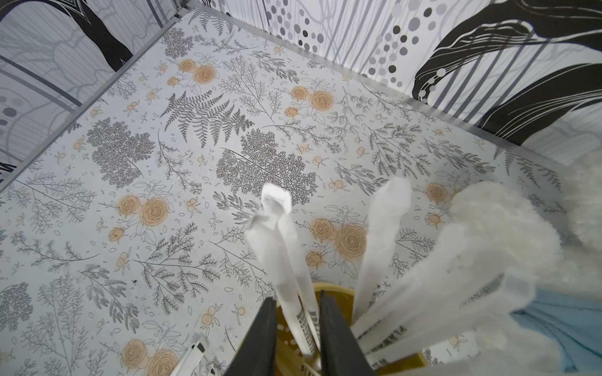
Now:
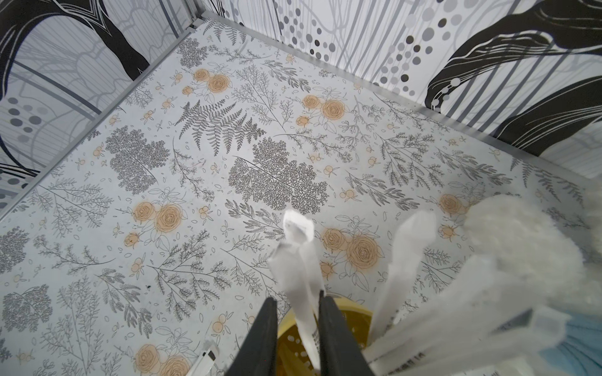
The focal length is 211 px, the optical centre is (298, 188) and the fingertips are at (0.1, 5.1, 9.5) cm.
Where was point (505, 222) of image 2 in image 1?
[487, 207]
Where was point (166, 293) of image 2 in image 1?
[154, 287]
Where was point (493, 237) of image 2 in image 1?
[476, 222]
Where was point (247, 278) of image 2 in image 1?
[237, 270]
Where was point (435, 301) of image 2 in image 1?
[413, 271]
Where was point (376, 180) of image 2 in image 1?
[364, 170]
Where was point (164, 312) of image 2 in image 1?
[152, 306]
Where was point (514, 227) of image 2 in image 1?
[496, 211]
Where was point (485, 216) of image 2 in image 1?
[469, 201]
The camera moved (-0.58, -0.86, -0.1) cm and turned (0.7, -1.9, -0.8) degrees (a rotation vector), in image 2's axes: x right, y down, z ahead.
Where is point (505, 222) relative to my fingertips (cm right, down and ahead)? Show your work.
Same point in image 1: (487, 207)
Lens distortion: small
Corrected for the turn = (487, 207) rotated by (-0.7, 1.9, 0.8) degrees = (500, 213)
Shift in y = 213 - 222 = -9 px, too small to triangulate
Depth by eye ≈ 22.0 cm
Right of the camera ≈ 21.7 cm
Down from the camera ≈ 3.4 cm
From the fingertips = (right, down, depth) - fingertips = (21.7, 3.4, 22.0) - (0.1, 5.1, 9.5) = (21.6, -1.7, 12.5) cm
Would the fingertips close on that exact spot? no
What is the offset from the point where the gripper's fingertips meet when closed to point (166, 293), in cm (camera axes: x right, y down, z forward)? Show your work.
Same point in image 1: (154, 287)
Lens distortion: small
Corrected for the turn = (154, 287) rotated by (-0.7, 1.9, 0.8) degrees = (162, 286)
Shift in y = 286 - 293 = -7 px, too small to triangulate
Depth by eye ≈ 27.5 cm
Right of the camera ≈ -17.1 cm
Down from the camera ≈ 12.8 cm
From the fingertips = (right, down, depth) - fingertips = (-17.1, 12.8, 27.5) - (0.1, 5.1, 9.5) = (-17.2, 7.7, 18.0) cm
Would the fingertips close on that exact spot? no
